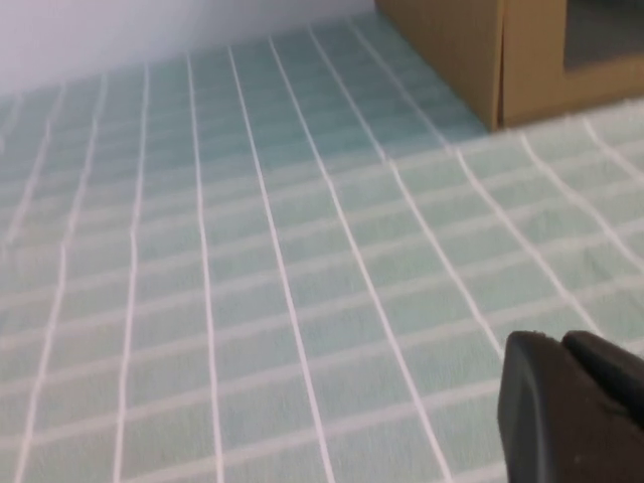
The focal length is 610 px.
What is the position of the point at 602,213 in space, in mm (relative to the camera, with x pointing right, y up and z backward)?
(155, 19, -345)

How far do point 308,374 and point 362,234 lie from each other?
0.11m

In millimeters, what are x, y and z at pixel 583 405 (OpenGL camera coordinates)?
(37, -23, -89)

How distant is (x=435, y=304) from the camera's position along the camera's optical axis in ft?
1.04

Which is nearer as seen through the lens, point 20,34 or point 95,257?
point 95,257

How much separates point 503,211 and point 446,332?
9.9cm

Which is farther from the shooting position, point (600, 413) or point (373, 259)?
point (373, 259)

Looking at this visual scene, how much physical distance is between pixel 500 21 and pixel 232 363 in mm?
267

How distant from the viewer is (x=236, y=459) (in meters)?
0.27

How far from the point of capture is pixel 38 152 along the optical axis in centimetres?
55.0

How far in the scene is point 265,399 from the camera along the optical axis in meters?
0.29

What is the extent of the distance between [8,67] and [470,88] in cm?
47.4

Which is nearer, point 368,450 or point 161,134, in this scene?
point 368,450

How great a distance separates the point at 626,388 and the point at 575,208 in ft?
0.92

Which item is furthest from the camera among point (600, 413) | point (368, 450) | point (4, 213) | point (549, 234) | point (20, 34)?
point (20, 34)

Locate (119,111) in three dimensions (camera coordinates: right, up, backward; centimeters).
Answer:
(-19.5, 12.9, -58.5)

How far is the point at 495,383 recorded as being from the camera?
275 mm

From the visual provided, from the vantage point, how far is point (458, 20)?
44.9cm

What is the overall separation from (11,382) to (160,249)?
0.12m

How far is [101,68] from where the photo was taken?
2.143ft

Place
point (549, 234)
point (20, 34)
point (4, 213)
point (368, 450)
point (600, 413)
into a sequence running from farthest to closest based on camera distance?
point (20, 34)
point (4, 213)
point (549, 234)
point (368, 450)
point (600, 413)

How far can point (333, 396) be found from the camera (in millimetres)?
287

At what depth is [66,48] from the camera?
2.083 ft
